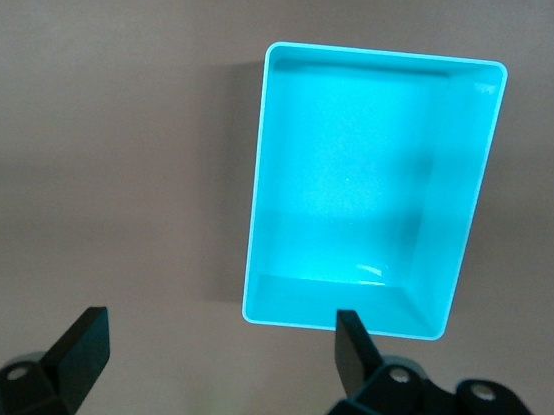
> How much farther forward along the approach axis is the turquoise bin near (374, 139) than the fingertips?
30.2 centimeters
> how much up/down does the arm need to go, in the tool frame, to face the turquoise bin near (374, 139) straight on
6.9 centimeters up
> Relative to my fingertips, how far to the side is the turquoise bin near (374, 139)?
15.9 centimeters to the right
